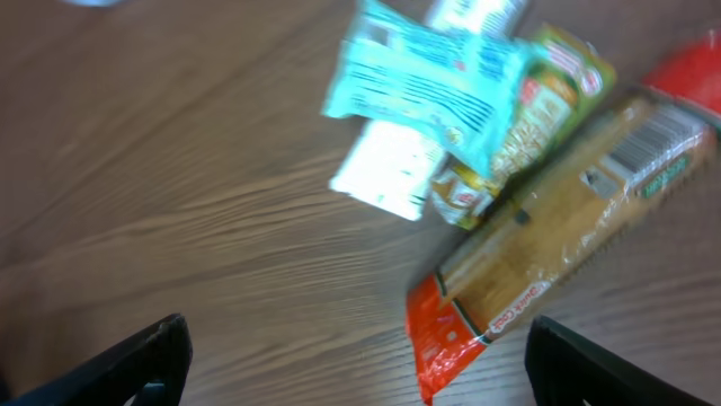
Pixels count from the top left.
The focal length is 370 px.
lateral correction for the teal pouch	right 0.045 m
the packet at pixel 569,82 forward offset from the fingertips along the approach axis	0.158 m
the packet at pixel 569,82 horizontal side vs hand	right
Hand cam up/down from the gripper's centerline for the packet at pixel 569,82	up
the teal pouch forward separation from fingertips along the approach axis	0.171 m
